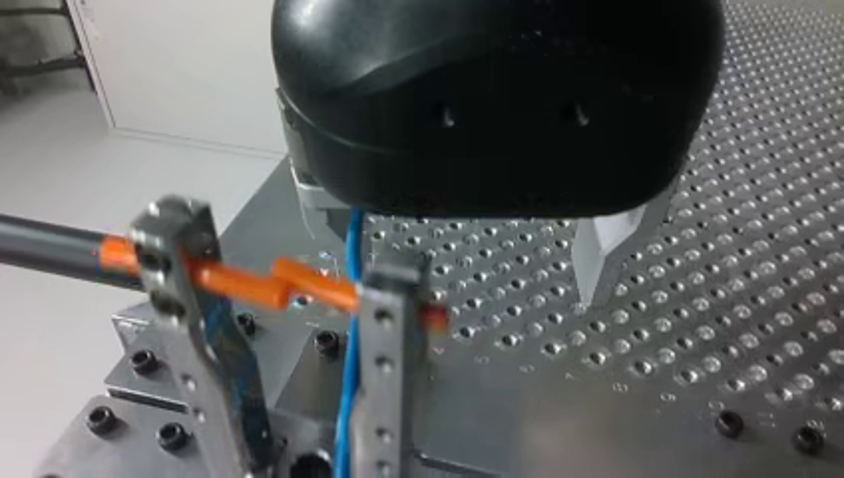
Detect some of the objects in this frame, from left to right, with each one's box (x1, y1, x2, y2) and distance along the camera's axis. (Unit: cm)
- metal bracket: [32, 396, 209, 478]; 23.1 cm
- black bolt: [86, 406, 117, 436]; 23.6 cm
- orange crank rod: [98, 235, 448, 333]; 6.7 cm
- black bolt: [129, 349, 159, 374]; 25.6 cm
- black bolt: [149, 291, 185, 319]; 7.0 cm
- black bolt: [157, 422, 189, 452]; 23.4 cm
- black bolt: [237, 313, 257, 337]; 28.1 cm
- black bolt: [315, 331, 340, 358]; 26.7 cm
- black bolt: [715, 410, 744, 438]; 24.7 cm
- black bolt: [792, 426, 824, 456]; 24.3 cm

